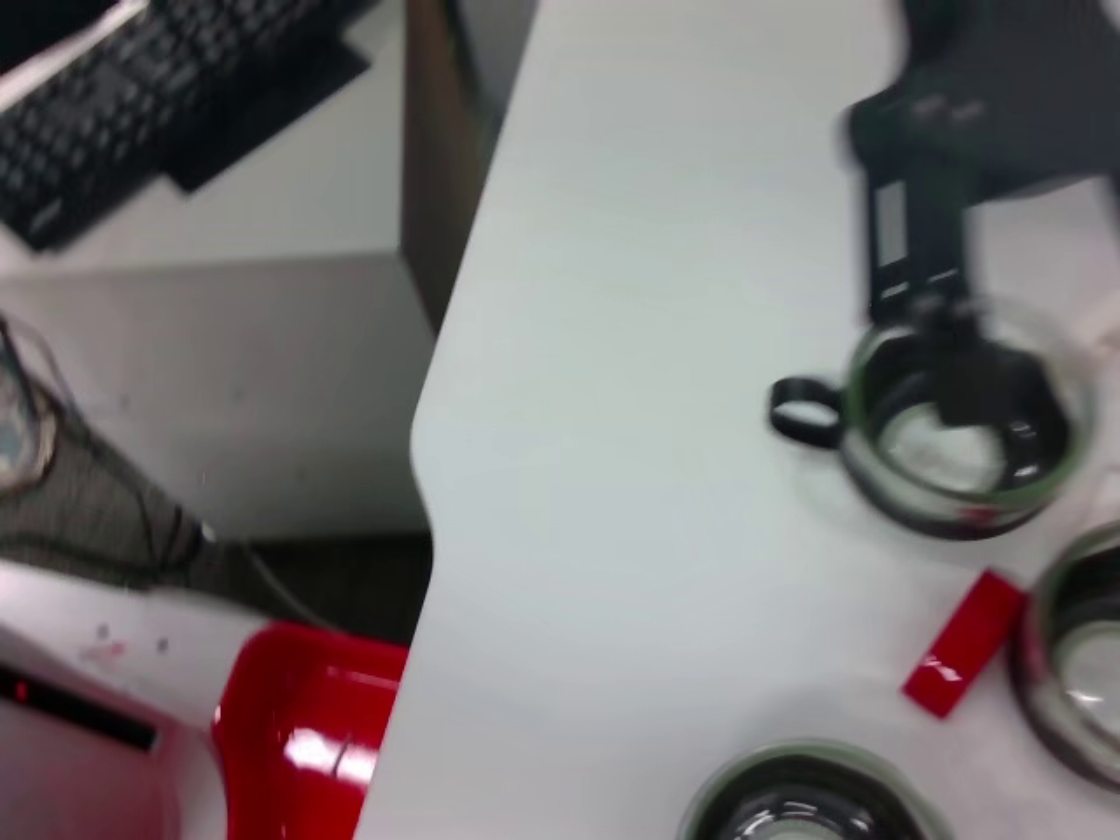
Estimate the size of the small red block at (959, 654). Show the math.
Actual size ≈ 4.9 cm
Endpoints: (924, 706), (1010, 582)
Size in the image = √((1010 − 924)² + (706 − 582)²) = 151 px
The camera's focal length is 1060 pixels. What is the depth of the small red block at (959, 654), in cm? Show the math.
Distance from the camera = focal length × actual size / size in the image = 1060 × 4.9 / 151 = 34.4 cm
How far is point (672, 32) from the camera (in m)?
0.482
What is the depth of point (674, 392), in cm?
39.9
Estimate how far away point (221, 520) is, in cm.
108.4
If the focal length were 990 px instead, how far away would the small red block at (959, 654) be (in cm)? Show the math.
Distance from the camera = focal length × actual size / size in the image = 990 × 4.9 / 151 = 32.1 cm
